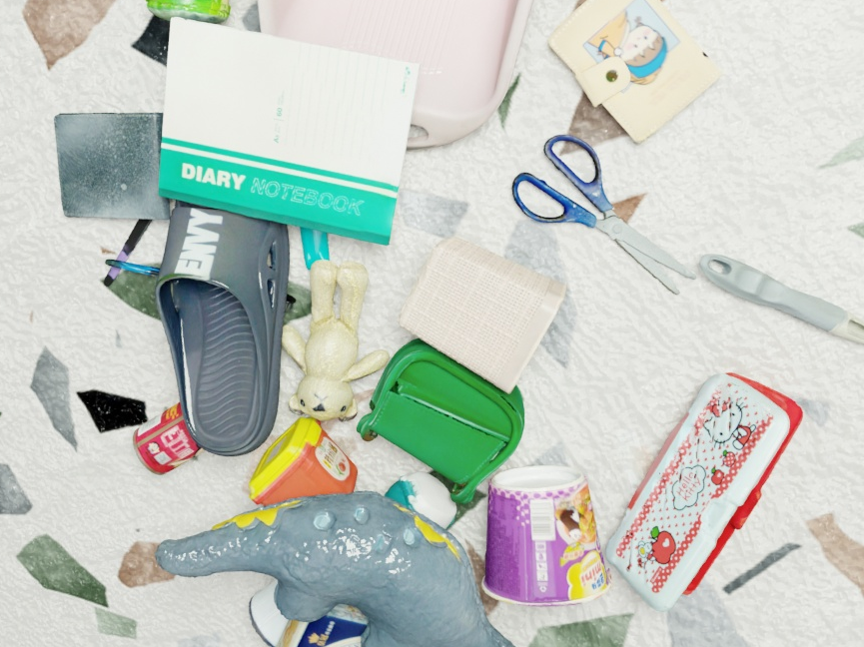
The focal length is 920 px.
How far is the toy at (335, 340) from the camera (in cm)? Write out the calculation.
Edges: (325, 260), (344, 421)
Real span across the line of sight ~ 14.4 cm
Apparent span = sqrt((344 - 325)**2 + (421 - 260)**2) = 162 px
Distance = focal length * real span / apparent span = 920 * 14.4 / 162 = 81.8 cm
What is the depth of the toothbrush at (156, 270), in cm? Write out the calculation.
Edges: (104, 262), (295, 303)
Real span across the line of sight ~ 18.3 cm
Apparent span = sqrt((295 - 104)**2 + (303 - 262)**2) = 195 px
Distance = focal length * real span / apparent span = 920 * 18.3 / 195 = 86.3 cm
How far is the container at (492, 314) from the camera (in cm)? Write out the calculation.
Edges: (420, 273), (540, 342)
Real span across the line of sight ~ 11.6 cm
Apparent span = sqrt((540 - 420)**2 + (342 - 273)**2) = 138 px
Distance = focal length * real span / apparent span = 920 * 11.6 / 138 = 77.3 cm
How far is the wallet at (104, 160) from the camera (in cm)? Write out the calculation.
Edges: (57, 164), (159, 164)
Real span across the line of sight ~ 9.4 cm
Apparent span = 159 - 57 = 102 px
Distance = focal length * real span / apparent span = 920 * 9.4 / 102 = 84.8 cm
